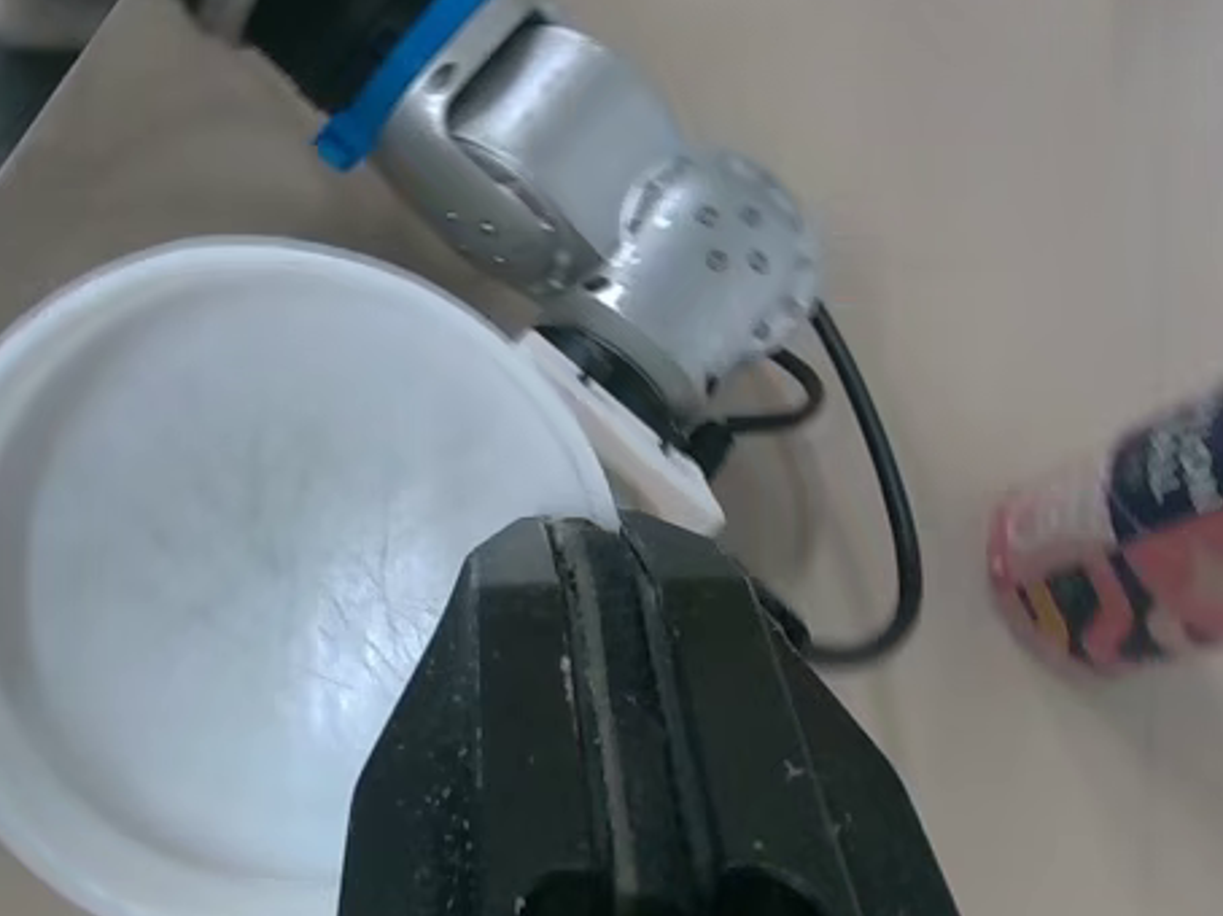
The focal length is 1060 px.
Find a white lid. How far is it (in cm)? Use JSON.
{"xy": [206, 494], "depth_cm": 10.3}
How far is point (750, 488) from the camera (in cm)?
31.3
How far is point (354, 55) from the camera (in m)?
0.253
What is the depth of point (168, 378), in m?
0.099
